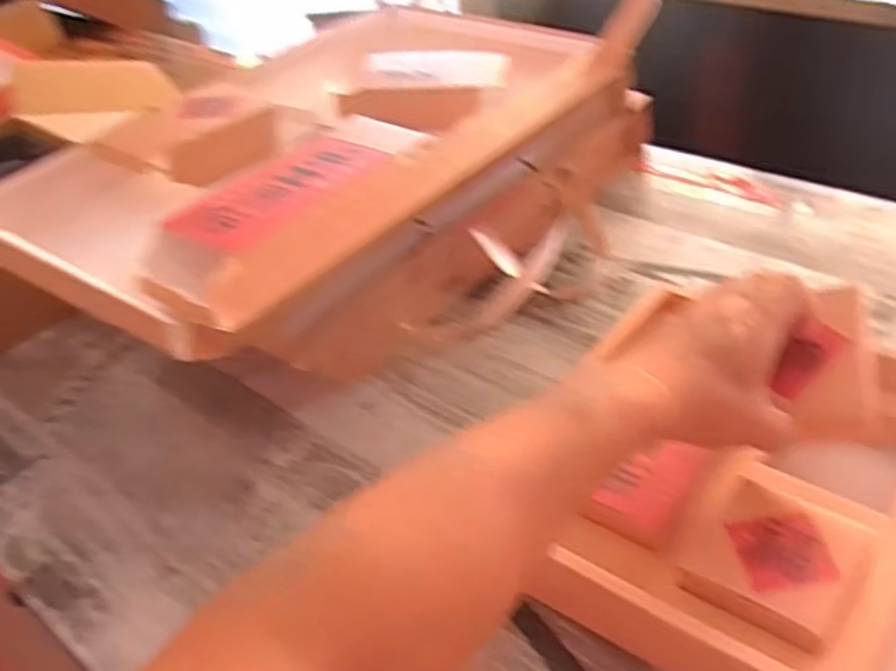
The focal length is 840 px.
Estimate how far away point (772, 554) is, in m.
0.481
